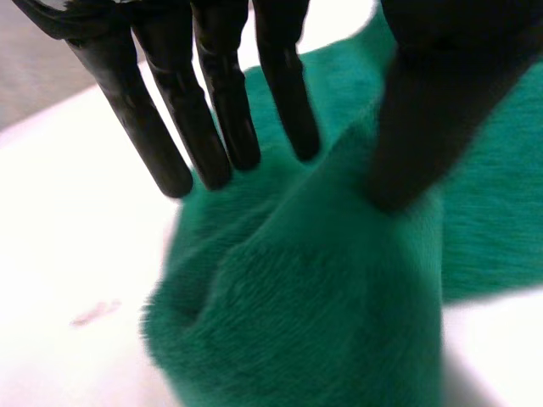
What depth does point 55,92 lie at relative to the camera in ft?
1.959

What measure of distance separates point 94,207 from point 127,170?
0.045m

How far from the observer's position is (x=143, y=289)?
0.551 feet

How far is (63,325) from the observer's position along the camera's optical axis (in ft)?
0.554

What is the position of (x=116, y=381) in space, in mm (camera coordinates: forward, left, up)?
(135, 64, -72)

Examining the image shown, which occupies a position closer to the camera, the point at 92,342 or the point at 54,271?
the point at 92,342

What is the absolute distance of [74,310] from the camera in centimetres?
17.4

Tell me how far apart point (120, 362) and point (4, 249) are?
183 mm

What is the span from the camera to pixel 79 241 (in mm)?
223

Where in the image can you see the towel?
(322, 321)

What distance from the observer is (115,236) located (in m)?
0.212

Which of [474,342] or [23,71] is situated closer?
[474,342]

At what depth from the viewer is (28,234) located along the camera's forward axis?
10.11 inches

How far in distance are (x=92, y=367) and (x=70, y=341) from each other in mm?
24

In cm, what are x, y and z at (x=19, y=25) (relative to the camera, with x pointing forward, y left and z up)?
(53.2, 40.7, 29.1)

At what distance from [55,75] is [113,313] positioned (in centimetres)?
59.3

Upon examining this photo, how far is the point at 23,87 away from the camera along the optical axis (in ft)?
1.893

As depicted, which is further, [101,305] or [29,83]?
[29,83]
